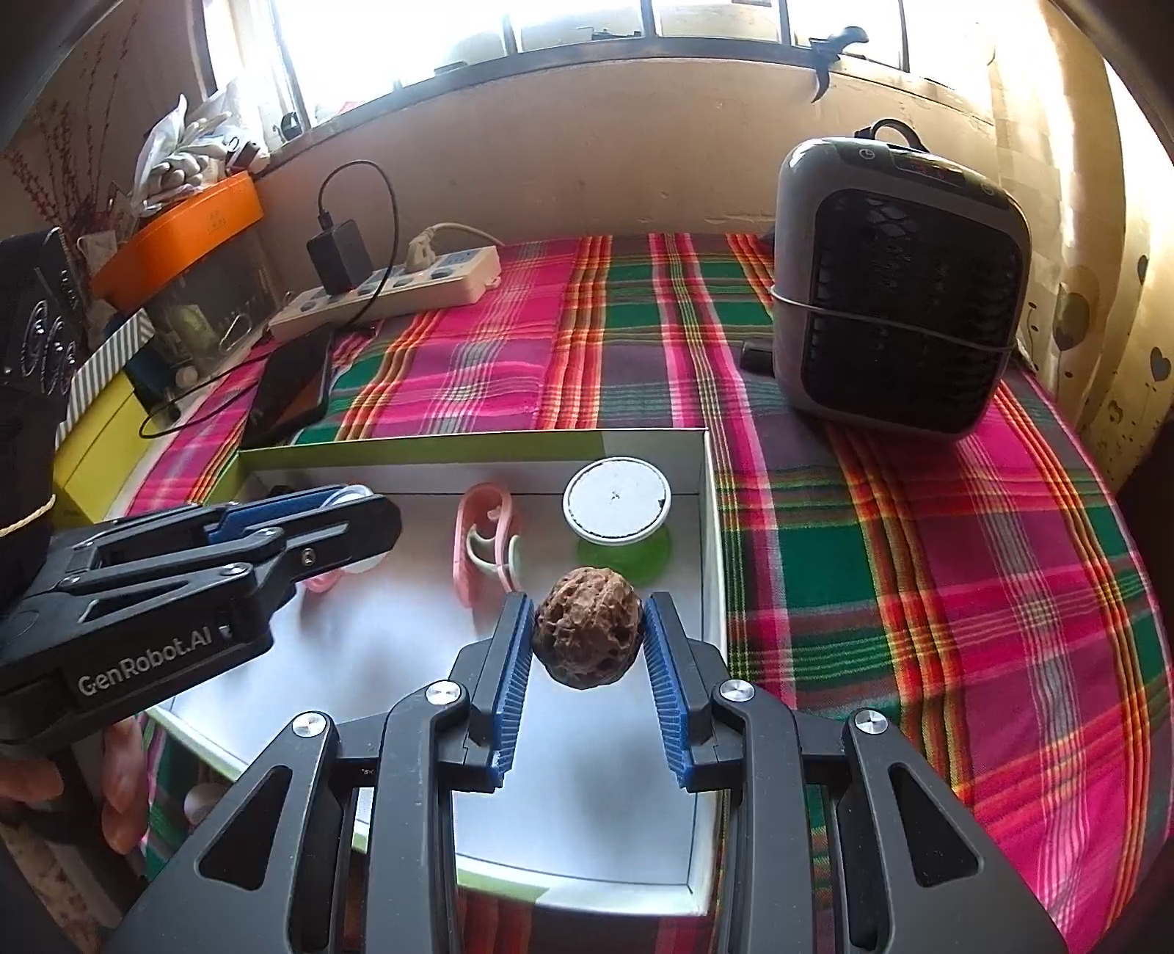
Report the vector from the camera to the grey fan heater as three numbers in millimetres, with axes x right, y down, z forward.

(119, -88, 119)

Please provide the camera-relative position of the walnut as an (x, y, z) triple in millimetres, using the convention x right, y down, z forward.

(1, 30, 104)

